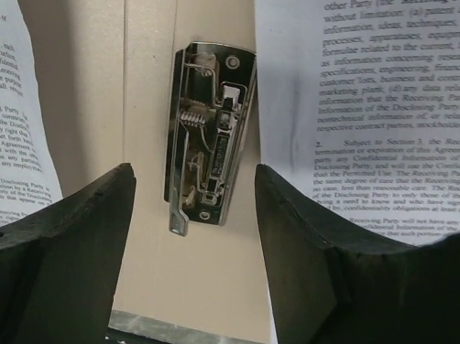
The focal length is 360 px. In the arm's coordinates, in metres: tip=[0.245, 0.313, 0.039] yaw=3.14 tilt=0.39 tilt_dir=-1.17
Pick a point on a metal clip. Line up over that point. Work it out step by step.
Metal clip: at (208, 141)
Spot straight below the gripper: (203, 143)
Offset right in the image ≈ 0.002 m
Offset up in the image ≈ 0.001 m
Image right, in the arm's axes = (cos(yaw), sin(yaw)) = (cos(3.14), sin(3.14)) = (-1.000, 0.002)
Image up, in the arm's axes = (-sin(yaw), cos(yaw)) = (-0.002, -1.000)
Move = offset right × image right + offset up × image up = 0.002 × (-1.000, 0.002) + 0.001 × (-0.002, -1.000) = (-0.002, -0.001) m
Target = tip + move = (0.245, 0.313) + (-0.002, -0.001) = (0.243, 0.312) m
Length of the move = √((-0.002)² + (-0.001)²) = 0.002 m
Lined up already (within 0.02 m)? 0.002 < 0.02, so yes
